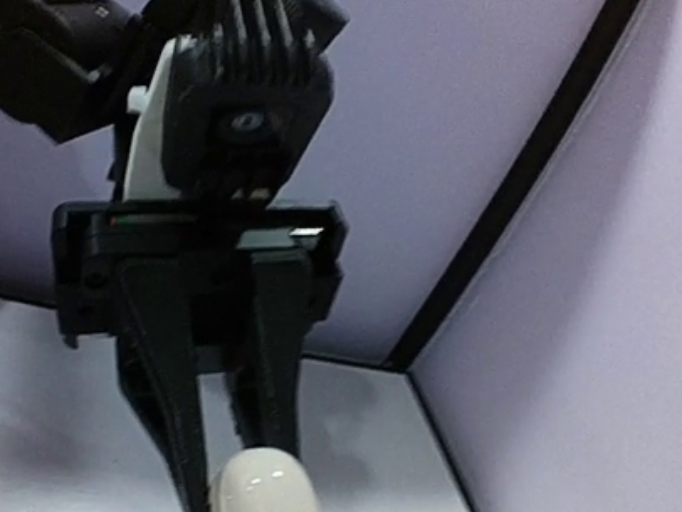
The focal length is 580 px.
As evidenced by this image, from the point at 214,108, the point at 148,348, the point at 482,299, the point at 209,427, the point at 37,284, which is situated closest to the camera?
the point at 214,108

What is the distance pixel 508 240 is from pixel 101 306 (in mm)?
713

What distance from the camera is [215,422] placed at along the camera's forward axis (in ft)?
2.025

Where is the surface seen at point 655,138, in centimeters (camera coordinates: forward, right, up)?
(62.1, 38.5, 14.2)

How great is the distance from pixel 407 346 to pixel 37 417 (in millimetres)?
585

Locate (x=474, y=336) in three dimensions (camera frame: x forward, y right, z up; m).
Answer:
(0.831, 0.198, -0.117)

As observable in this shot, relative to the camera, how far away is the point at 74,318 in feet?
0.618

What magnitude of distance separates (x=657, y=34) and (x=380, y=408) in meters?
0.636

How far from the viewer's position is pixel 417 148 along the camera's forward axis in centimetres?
73.4

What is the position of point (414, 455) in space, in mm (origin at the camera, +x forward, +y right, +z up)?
(744, 103, -268)

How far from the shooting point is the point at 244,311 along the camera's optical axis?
19.0 cm

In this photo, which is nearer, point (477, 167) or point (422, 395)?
point (477, 167)

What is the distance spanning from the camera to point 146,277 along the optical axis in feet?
0.532

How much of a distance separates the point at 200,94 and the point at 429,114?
0.624 m

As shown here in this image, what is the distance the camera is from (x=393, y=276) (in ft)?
2.777

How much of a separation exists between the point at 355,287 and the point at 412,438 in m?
0.232

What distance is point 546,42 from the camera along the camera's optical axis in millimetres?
696

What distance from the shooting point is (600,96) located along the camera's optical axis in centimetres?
71.0

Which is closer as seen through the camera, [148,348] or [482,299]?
[148,348]

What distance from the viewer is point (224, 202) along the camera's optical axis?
0.630 ft

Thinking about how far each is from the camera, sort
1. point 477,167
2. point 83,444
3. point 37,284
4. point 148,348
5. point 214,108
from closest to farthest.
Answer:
1. point 214,108
2. point 148,348
3. point 83,444
4. point 37,284
5. point 477,167

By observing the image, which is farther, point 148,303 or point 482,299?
point 482,299

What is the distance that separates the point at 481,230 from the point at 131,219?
2.335 feet
